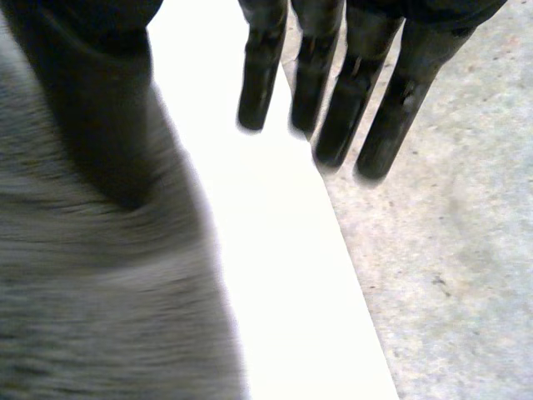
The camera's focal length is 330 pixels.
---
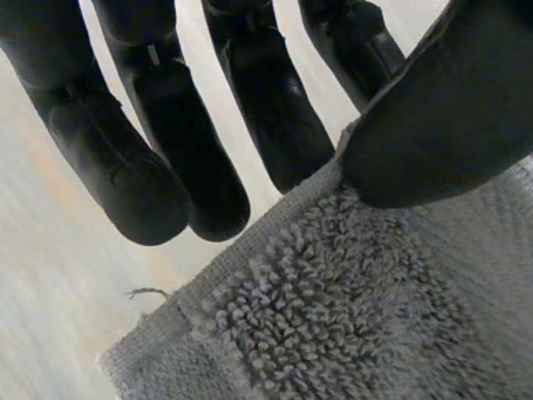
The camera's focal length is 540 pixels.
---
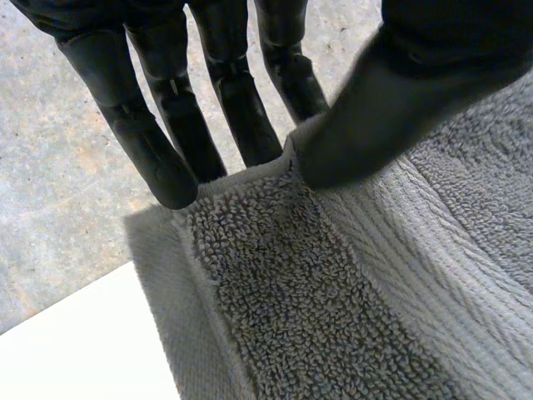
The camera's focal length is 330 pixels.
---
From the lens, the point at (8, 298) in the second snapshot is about 21.1 inches away.
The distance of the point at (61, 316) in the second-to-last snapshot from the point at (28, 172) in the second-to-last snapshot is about 5.8 inches.
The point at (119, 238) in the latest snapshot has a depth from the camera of 18.4 inches.
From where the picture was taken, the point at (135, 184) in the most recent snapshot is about 18.4 inches away.
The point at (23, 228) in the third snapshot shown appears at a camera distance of 16.9 inches.
